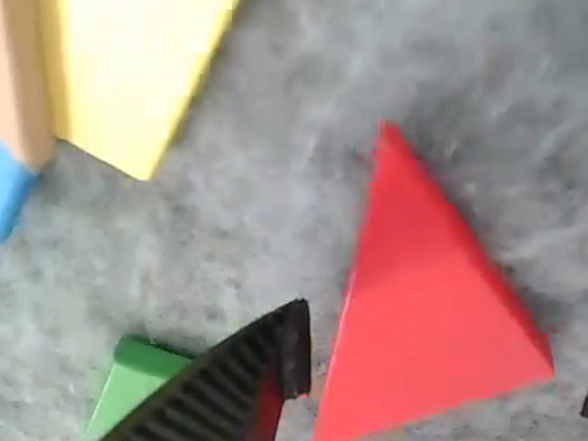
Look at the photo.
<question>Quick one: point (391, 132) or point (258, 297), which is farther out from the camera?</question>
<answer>point (258, 297)</answer>
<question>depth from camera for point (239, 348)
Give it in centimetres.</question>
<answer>10.8 centimeters</answer>
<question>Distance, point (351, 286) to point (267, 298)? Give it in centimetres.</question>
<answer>2.5 centimeters</answer>
